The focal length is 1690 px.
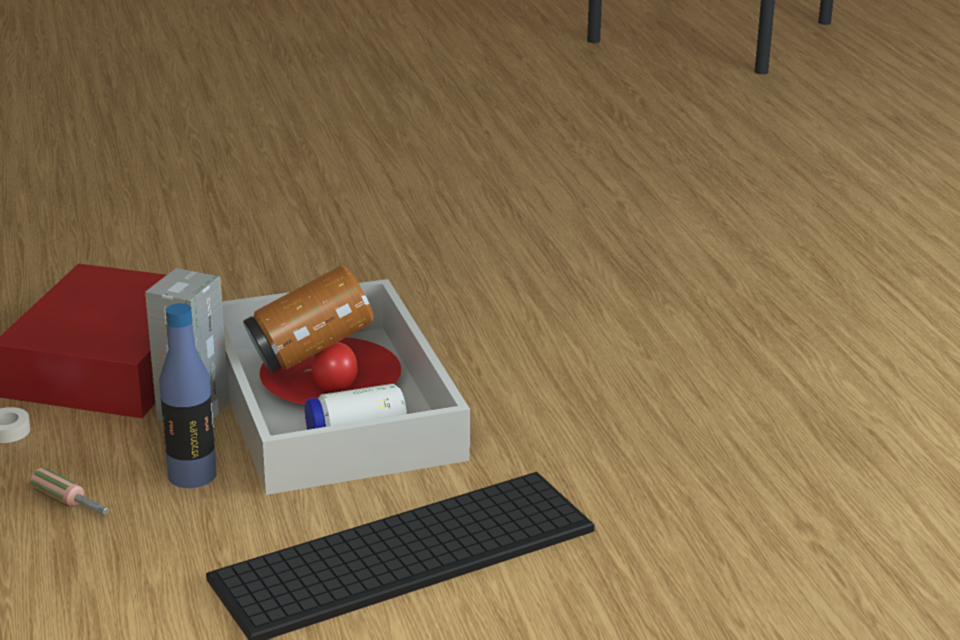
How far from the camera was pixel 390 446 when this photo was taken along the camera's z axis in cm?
207.6

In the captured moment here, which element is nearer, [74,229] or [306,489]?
[306,489]

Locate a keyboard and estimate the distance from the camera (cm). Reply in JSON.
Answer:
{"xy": [395, 556], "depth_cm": 191.7}

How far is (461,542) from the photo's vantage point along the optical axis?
193.7 cm

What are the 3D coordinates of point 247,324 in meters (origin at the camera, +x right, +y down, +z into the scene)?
(-0.300, 0.006, 2.181)

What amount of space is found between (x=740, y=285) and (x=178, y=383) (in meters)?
0.95

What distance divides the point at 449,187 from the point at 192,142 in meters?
0.51

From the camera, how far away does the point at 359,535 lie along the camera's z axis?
195.1 cm

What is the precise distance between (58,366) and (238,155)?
2.927ft

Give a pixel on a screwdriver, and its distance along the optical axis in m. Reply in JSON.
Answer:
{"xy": [63, 490], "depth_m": 2.012}

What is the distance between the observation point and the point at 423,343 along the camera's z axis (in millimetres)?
2238

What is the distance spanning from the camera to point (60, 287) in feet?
7.74

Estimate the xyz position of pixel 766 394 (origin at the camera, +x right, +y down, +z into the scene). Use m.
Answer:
(0.387, 0.101, 2.277)

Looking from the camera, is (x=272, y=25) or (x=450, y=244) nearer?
(x=450, y=244)

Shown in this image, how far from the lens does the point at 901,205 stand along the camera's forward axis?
9.327 feet

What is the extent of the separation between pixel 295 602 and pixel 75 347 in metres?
0.56

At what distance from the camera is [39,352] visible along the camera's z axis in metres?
2.20

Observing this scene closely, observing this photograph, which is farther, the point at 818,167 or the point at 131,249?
the point at 818,167

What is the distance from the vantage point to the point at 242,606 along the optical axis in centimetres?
182.8
